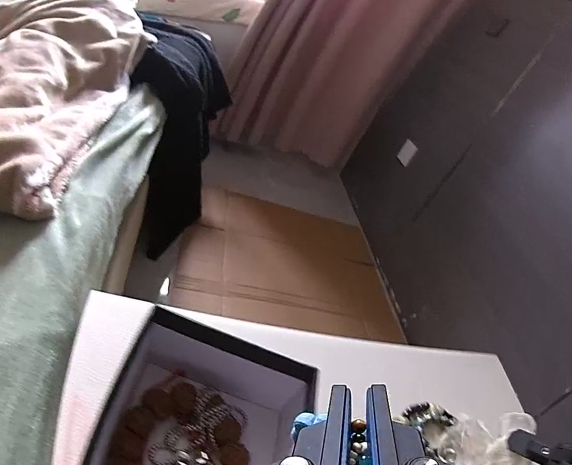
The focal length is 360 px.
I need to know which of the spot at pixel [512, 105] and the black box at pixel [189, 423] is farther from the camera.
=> the spot at pixel [512, 105]
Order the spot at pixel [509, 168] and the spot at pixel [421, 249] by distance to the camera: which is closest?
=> the spot at pixel [509, 168]
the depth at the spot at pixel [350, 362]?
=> 11.3 inches
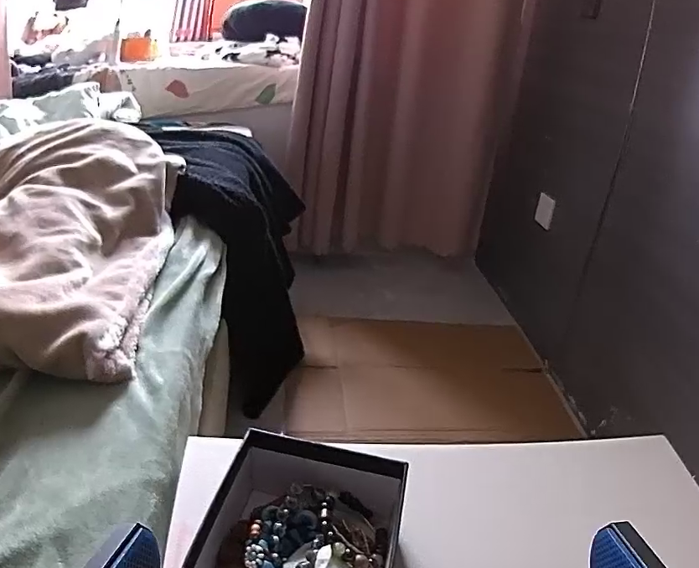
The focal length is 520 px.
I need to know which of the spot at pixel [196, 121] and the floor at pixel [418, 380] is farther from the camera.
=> the spot at pixel [196, 121]
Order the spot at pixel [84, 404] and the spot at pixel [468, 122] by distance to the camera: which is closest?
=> the spot at pixel [84, 404]
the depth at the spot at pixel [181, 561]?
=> 10.8 inches
